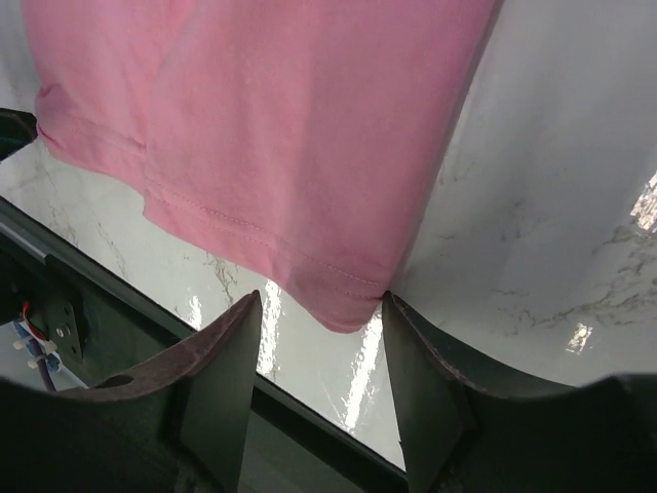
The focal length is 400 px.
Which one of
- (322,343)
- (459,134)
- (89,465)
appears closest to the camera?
(89,465)

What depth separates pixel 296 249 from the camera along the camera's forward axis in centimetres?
15.6

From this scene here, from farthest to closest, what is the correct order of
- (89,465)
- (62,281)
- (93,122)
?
1. (62,281)
2. (93,122)
3. (89,465)

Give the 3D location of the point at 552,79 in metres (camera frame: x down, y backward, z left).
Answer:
(-0.043, -0.101, -0.057)

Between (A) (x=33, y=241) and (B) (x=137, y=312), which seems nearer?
(B) (x=137, y=312)

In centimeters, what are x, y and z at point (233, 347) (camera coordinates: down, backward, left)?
(2.5, -10.2, 2.4)

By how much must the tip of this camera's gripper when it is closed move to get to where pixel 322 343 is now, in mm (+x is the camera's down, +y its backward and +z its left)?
(22, -31, 0)

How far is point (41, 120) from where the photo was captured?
0.215 meters

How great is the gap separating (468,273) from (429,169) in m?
0.036

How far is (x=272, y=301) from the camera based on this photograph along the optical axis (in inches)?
7.43

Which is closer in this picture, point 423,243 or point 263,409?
point 423,243

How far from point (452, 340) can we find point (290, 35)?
106 millimetres

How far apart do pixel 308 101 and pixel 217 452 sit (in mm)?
107

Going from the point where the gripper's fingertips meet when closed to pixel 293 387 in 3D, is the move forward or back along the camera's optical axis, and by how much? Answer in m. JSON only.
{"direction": "forward", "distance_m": 0.054}

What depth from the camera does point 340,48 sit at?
4.86 inches

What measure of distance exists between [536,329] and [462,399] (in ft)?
0.250

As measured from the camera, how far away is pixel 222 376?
0.092 meters

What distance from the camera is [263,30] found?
0.134 meters

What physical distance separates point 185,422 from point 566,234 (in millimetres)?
106

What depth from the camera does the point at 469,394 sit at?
0.199 feet

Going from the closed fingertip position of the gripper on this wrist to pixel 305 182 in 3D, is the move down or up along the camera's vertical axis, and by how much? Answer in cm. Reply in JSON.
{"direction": "up", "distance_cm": 4.4}

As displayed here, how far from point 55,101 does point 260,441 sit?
216mm

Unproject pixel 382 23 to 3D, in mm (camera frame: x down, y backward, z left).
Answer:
(-65, -116, -16)

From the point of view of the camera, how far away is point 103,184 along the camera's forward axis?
23.5 centimetres

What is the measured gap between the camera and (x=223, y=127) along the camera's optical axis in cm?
15.5

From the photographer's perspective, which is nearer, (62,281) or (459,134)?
(459,134)

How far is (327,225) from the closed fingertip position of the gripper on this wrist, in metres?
0.029
